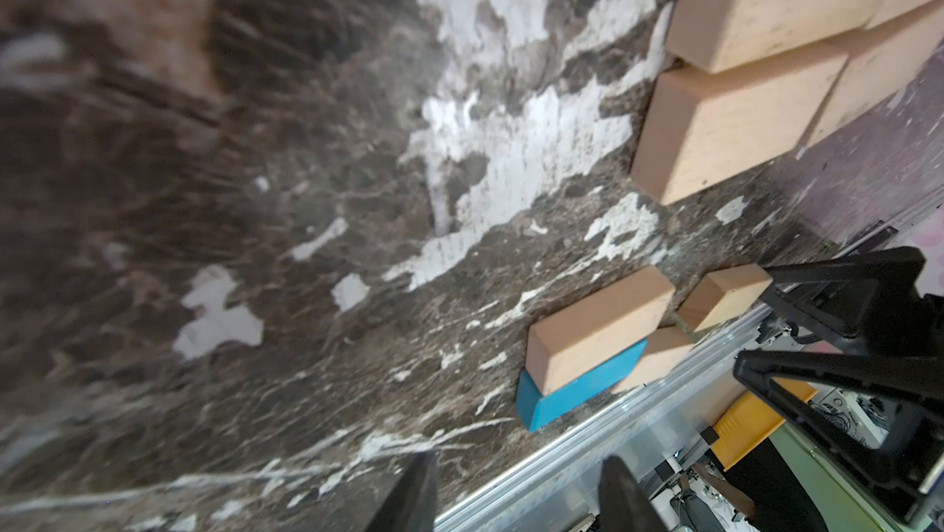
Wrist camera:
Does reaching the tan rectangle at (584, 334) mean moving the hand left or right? Right.
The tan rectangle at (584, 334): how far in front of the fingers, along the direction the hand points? 5.0 cm.
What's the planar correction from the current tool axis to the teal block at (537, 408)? Right by 0.8 cm / down by 3.5 cm.
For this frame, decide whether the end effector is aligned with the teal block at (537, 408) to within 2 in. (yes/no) Yes.
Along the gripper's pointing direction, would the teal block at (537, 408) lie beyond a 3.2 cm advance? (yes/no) Yes.
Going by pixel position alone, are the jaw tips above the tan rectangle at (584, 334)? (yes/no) No.
